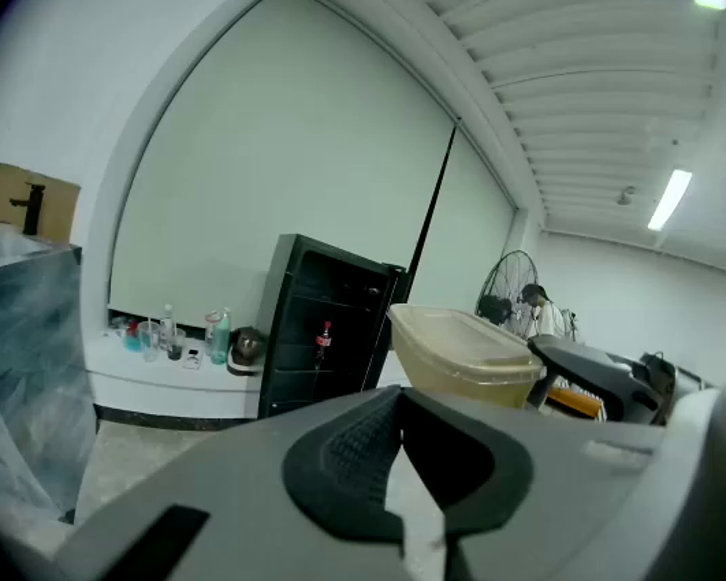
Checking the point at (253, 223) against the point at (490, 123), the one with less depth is the point at (253, 223).
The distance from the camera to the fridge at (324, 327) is 85.9 cm.
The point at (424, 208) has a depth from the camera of 154.0 cm.
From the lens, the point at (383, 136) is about 119.9 cm away.
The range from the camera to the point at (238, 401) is 85.4 cm.
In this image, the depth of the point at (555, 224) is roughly 276.8 cm.
